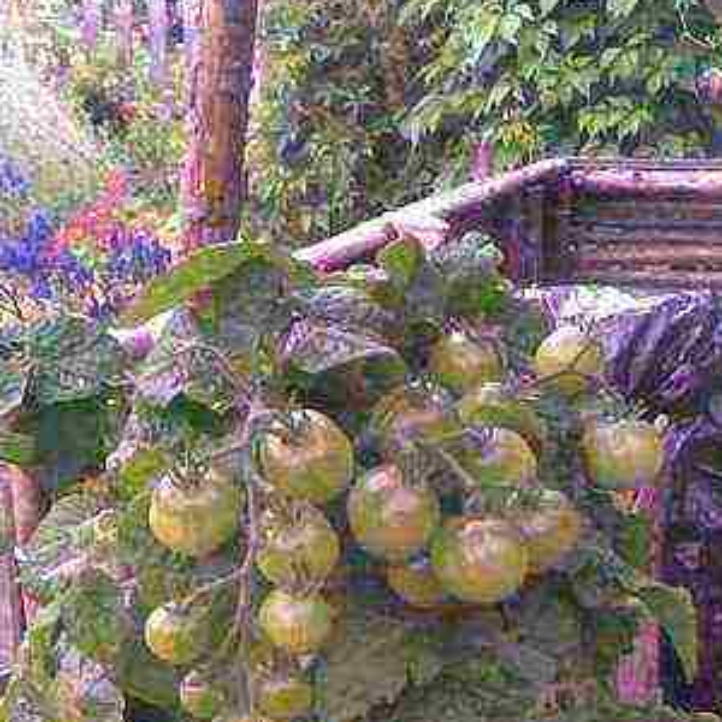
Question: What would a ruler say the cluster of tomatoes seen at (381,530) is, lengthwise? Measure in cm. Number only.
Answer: 19.9

